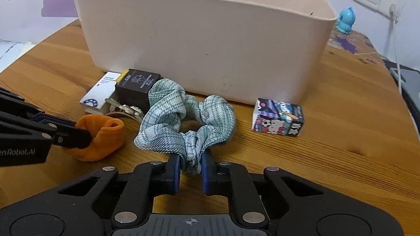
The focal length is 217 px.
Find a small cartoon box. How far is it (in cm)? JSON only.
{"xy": [278, 119], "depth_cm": 19.0}
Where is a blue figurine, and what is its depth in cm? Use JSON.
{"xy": [345, 19], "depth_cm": 40.8}
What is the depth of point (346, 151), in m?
0.186
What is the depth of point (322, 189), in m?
0.066
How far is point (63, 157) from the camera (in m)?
0.178
